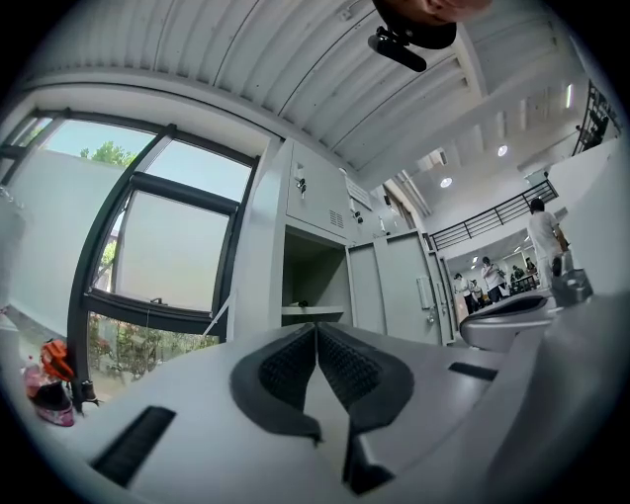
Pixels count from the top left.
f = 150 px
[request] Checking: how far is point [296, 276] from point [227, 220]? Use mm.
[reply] 711 millimeters
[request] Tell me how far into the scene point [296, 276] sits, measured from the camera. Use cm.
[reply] 76.4 centimeters
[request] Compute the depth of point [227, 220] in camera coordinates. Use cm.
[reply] 101.8 centimeters
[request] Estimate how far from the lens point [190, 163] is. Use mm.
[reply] 937 millimeters
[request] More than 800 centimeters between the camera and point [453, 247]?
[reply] no
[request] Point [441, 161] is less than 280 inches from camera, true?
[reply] yes
